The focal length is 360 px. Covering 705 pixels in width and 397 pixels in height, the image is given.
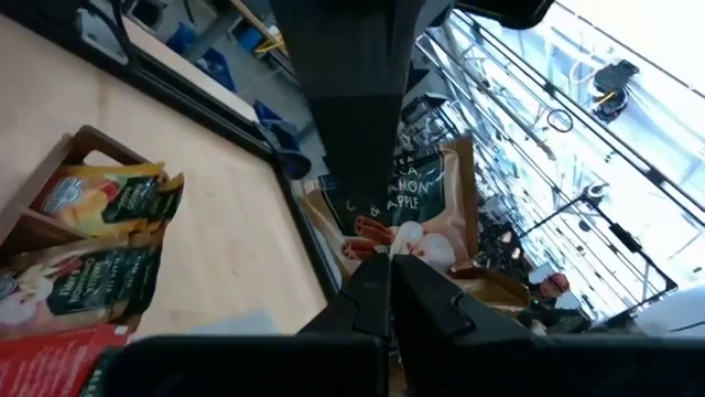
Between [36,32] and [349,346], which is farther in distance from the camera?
[36,32]

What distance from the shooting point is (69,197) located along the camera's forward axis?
0.233 metres

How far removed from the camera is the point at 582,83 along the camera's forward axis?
3558mm

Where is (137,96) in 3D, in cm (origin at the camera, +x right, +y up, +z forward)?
(-27.3, 13.2, 44.5)

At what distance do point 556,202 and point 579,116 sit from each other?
0.923 m

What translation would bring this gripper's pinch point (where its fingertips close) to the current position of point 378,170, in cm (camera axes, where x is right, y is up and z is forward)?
(-0.3, 2.8, 0.2)

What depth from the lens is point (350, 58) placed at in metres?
0.103

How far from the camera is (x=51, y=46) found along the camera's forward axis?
1.219ft

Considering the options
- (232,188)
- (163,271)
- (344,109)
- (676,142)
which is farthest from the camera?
(676,142)

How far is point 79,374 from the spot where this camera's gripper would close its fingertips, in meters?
0.129

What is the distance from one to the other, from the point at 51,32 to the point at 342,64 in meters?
0.435

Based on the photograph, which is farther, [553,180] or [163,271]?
[553,180]

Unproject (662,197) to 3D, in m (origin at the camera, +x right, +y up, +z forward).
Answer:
(2.800, 0.031, 3.212)

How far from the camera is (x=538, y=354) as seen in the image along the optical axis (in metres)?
0.036

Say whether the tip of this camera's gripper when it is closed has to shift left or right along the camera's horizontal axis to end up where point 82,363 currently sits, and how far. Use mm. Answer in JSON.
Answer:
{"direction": "left", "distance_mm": 118}

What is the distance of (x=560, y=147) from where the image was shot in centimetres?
385.6

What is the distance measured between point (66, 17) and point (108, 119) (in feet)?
0.394

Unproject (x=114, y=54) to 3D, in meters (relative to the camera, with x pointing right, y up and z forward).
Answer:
(-0.284, 0.173, 0.417)

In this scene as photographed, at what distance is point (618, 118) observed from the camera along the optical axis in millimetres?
3407

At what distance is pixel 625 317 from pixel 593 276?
42.9cm

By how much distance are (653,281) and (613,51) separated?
85.11 inches

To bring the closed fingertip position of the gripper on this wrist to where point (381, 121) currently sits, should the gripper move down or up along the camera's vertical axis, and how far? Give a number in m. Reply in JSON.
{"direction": "up", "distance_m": 0.042}

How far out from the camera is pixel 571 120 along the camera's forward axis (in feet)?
12.176

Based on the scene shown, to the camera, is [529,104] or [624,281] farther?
[529,104]

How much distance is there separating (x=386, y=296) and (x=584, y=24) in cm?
436.1

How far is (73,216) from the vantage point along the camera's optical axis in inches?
8.82

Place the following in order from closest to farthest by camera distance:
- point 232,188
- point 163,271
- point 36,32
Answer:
point 163,271, point 36,32, point 232,188
